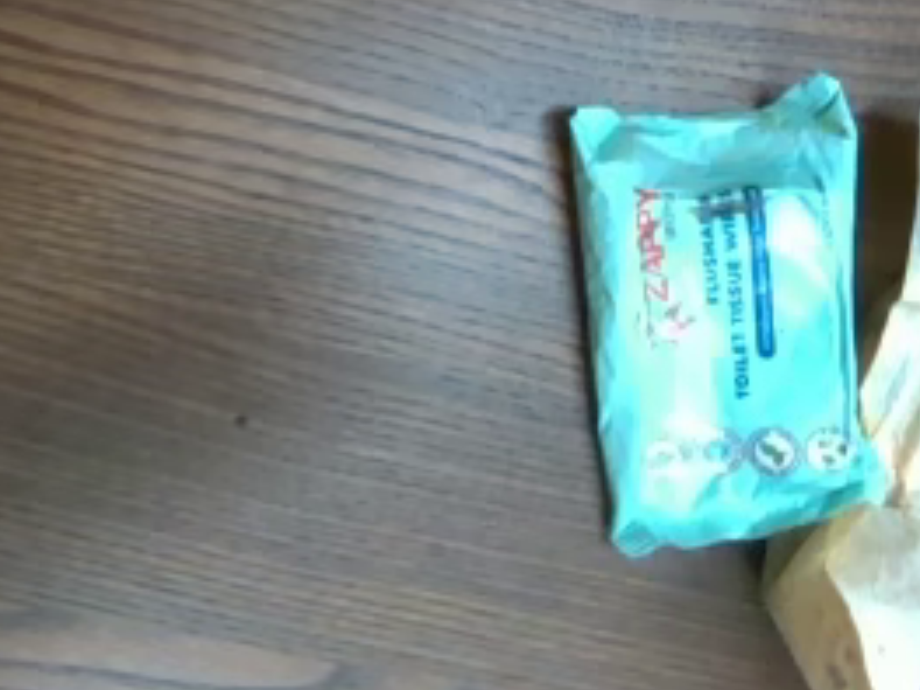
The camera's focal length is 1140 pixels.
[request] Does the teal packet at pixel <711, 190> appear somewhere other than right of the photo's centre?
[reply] no
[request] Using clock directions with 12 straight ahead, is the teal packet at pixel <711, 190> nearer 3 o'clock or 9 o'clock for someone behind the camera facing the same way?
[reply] 3 o'clock
